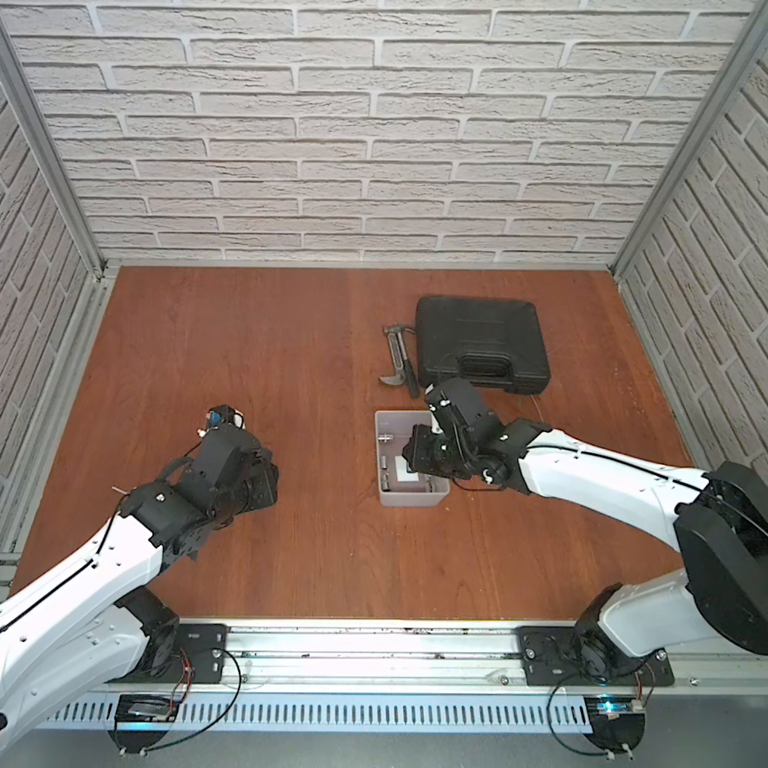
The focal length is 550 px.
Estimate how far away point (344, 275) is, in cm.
122.4
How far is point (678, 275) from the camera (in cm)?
107.4
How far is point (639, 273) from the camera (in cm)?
121.6
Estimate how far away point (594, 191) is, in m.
1.124
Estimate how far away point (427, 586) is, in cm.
81.9
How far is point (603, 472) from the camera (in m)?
0.542
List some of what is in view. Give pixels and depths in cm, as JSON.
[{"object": "grey metal pipe wrench", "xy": [405, 375], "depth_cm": 103.8}, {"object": "black plastic tool case", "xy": [462, 342], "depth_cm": 103.8}]
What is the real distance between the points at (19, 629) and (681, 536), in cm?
54.8
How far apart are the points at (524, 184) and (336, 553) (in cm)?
78.5
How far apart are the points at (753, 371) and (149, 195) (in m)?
1.131
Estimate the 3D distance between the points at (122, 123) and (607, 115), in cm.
88.1
